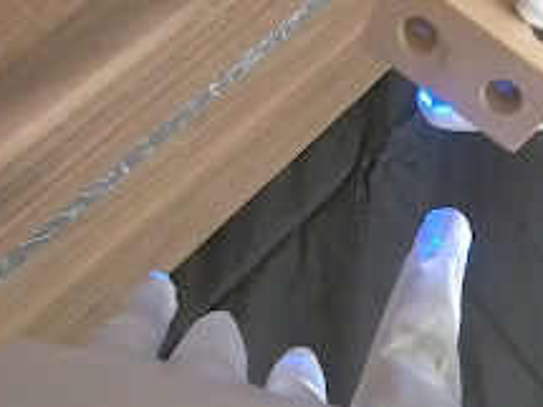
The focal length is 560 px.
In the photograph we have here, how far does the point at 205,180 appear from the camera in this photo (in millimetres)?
446

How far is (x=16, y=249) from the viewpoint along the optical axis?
301 mm

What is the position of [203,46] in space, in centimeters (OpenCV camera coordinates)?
(-3.1, -6.9, 29.9)

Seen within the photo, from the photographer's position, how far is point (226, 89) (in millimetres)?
352

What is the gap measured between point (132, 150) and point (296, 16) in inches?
4.88

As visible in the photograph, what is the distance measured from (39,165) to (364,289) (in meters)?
0.392

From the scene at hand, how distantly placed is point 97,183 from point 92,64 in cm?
8.7

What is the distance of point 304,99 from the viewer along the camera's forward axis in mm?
488

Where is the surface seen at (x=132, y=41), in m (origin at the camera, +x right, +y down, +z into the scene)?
(-0.054, -0.059, 0.251)

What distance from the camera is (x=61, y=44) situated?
0.221 m

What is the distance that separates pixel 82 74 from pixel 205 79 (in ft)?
0.308

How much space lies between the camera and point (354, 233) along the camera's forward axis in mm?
601

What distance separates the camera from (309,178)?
0.612 metres

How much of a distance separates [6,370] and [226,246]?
508 millimetres

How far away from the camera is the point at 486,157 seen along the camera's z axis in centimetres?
64.6

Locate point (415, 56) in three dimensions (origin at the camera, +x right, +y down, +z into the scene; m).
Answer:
(0.044, -0.040, 0.172)

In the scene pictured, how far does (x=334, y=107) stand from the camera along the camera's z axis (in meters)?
0.587

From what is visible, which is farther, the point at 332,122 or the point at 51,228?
the point at 332,122

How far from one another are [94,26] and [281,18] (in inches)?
5.61

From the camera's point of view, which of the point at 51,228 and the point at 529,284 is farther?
the point at 529,284
